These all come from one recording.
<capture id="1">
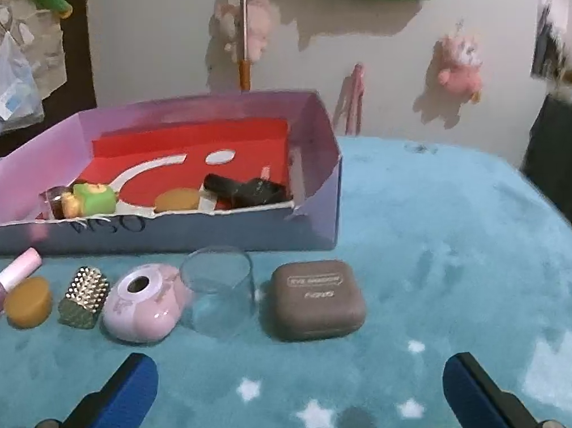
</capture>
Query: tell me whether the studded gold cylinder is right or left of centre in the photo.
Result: Left
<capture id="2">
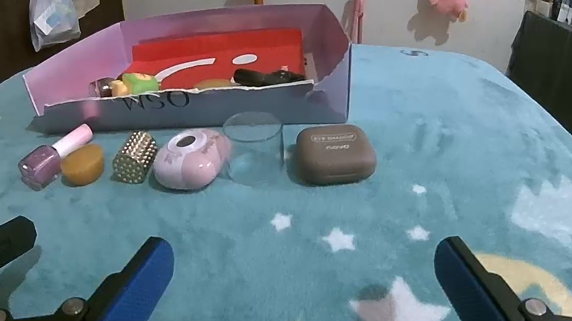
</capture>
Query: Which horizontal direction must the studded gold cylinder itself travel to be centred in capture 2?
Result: Right
